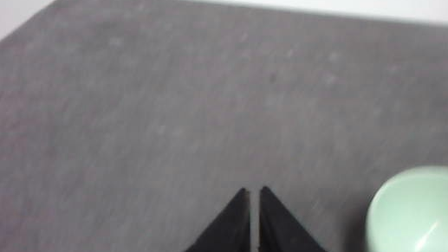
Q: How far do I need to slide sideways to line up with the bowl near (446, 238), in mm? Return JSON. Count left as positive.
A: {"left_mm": -134}
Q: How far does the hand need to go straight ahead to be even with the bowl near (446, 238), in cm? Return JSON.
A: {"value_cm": 12.4}
